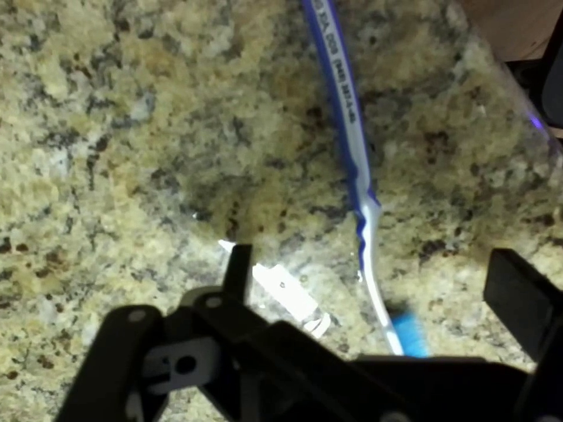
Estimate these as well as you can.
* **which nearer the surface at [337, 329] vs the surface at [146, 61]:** surface at [146, 61]
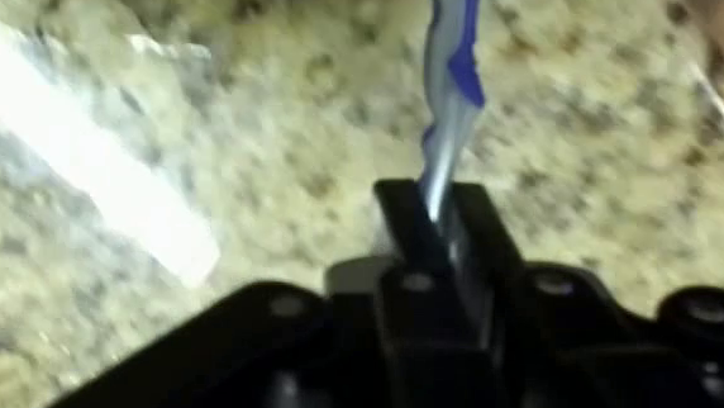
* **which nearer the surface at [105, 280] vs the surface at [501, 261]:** surface at [501, 261]
